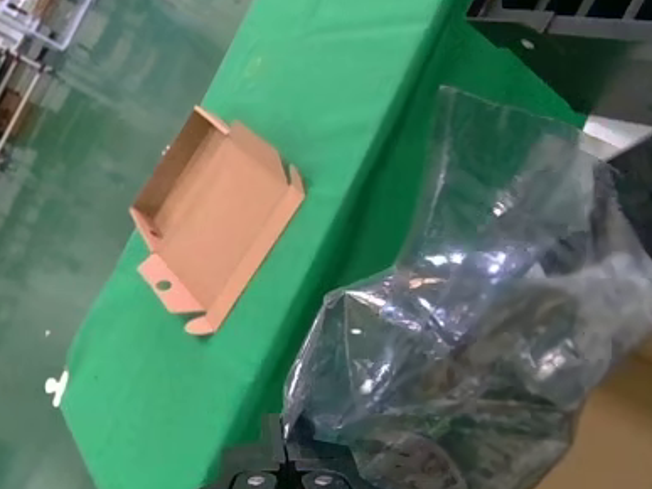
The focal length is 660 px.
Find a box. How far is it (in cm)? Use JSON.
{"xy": [221, 196], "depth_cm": 106.5}
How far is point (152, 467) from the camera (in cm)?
93.8
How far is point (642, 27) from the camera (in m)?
0.410
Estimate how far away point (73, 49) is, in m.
6.864
